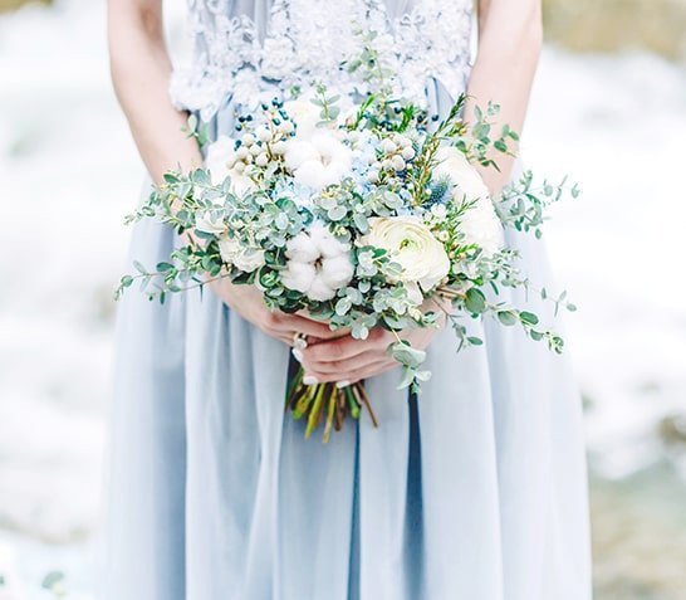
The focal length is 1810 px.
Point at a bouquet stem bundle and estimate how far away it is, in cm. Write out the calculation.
Location: (327, 404)
Edges: (285, 399), (373, 410)
Size in the image = √((373 − 285)² + (410 − 399)²) = 89 px
Physical size ≈ 8.4 cm
Distance = focal length × physical size ÷ size in the image = 1810 × 8.4 ÷ 89 = 170.8 cm
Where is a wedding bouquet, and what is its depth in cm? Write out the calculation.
Location: (352, 224)
Edges: (130, 216), (537, 235)
Size in the image = √((537 − 130)² + (235 − 216)²) = 407 px
Physical size ≈ 34.2 cm
Distance = focal length × physical size ÷ size in the image = 1810 × 34.2 ÷ 407 = 152.1 cm
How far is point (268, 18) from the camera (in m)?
1.73
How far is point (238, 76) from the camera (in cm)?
173.5
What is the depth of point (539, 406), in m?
1.77
